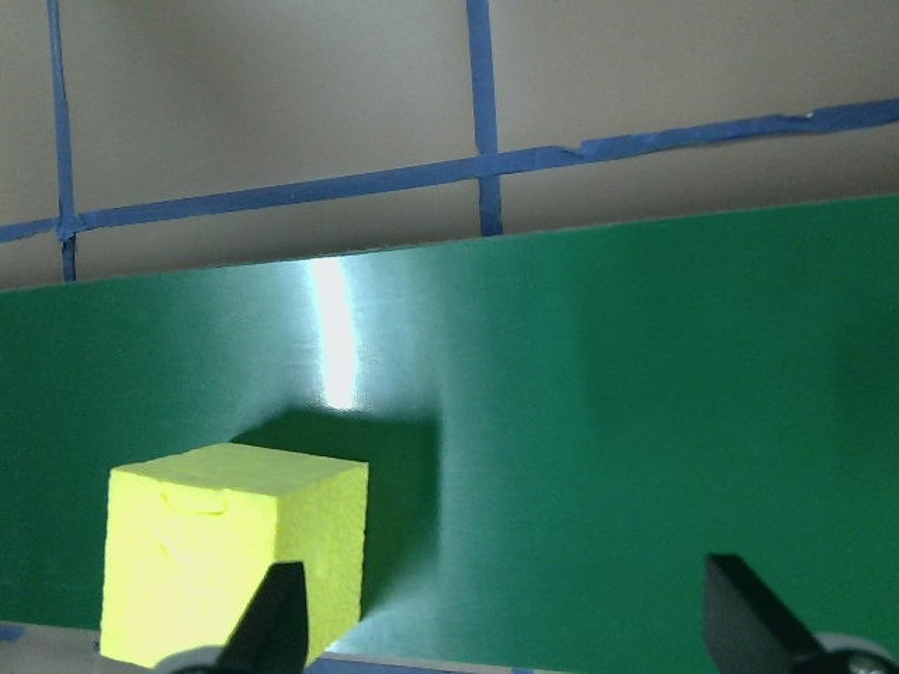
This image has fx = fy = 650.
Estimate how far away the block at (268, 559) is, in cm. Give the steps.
Physical size ≈ 8.6 cm
Opposite edges: (104, 551), (363, 565)
Size in the image = √((363 - 104)² + (565 - 551)²) = 259 px
Distance from the camera = focal length × physical size / size in the image = 650 × 8.6 / 259 = 21.6 cm
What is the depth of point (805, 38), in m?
0.250
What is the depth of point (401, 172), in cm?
30.1
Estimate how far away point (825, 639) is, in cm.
19.7
